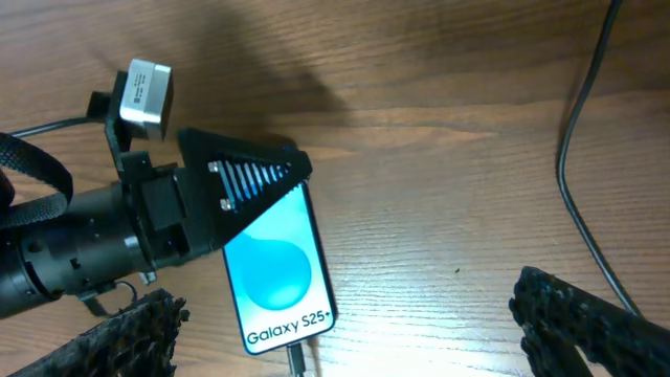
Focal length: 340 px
Along the tool axis, the phone sits beyond the tool tip by 16 centimeters.
The phone is positioned to the gripper's left.
